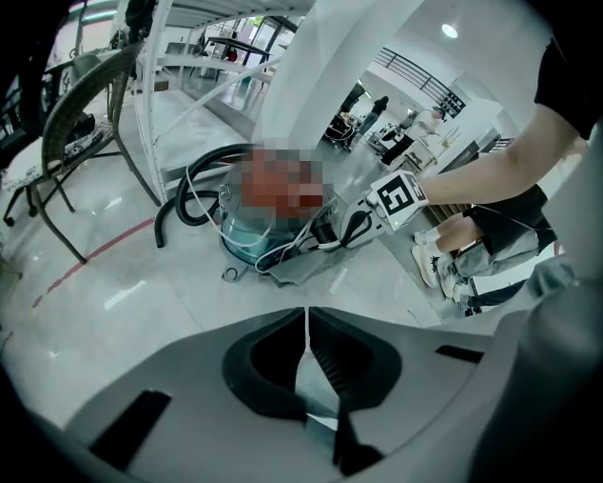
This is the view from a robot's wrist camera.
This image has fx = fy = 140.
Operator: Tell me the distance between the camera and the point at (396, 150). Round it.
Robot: 196cm.
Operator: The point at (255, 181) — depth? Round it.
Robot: 32cm.
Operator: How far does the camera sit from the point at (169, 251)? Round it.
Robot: 47cm.
